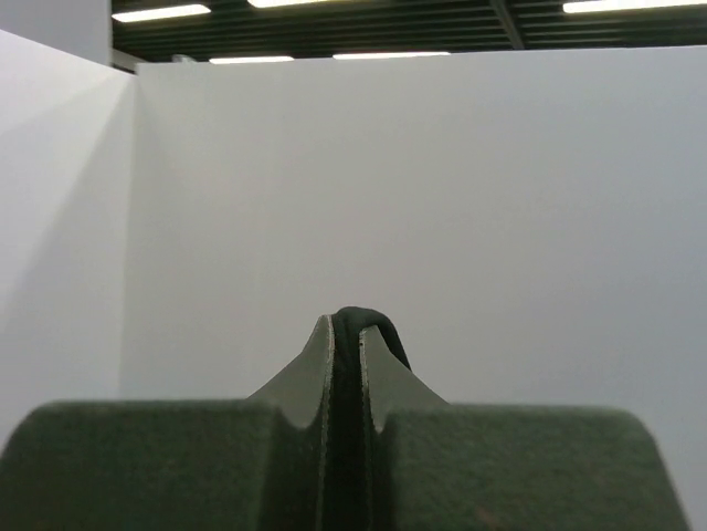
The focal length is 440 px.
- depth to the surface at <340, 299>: 77 cm
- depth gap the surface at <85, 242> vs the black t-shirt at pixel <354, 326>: 76 cm
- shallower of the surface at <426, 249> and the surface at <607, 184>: the surface at <607, 184>
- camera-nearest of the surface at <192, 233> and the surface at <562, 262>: the surface at <562, 262>
